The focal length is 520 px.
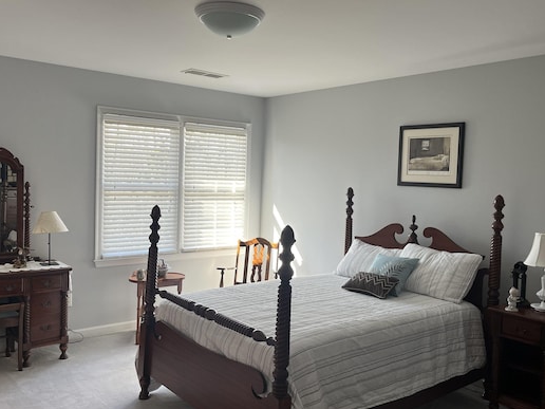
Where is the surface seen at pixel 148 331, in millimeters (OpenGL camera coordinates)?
(-870, -888, -3598)

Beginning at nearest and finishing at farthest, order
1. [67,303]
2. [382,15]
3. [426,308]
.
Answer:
[382,15] < [426,308] < [67,303]

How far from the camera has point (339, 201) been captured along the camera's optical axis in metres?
5.20

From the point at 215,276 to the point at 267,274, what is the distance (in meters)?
0.70

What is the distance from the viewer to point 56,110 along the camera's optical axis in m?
4.55

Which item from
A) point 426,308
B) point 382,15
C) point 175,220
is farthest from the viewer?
point 175,220

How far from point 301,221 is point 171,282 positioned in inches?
62.0

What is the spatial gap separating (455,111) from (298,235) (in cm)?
212

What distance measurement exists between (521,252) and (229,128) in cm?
317

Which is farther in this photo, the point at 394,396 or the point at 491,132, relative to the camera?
the point at 491,132

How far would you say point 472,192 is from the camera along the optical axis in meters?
4.16

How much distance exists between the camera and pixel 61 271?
4203 millimetres

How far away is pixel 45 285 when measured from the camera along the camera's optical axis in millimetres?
4152

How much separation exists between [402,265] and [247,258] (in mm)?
1824

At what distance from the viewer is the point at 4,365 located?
160 inches

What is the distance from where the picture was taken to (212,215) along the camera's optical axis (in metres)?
5.69

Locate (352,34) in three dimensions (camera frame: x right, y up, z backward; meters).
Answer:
(0.51, 1.09, -3.35)

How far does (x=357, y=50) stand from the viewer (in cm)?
375

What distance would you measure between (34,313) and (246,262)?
208cm

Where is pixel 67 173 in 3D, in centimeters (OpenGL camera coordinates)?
(-187, 28, -464)

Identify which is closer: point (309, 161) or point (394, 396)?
point (394, 396)

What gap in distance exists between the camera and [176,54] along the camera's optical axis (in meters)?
3.98

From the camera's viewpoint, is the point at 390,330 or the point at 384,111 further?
the point at 384,111
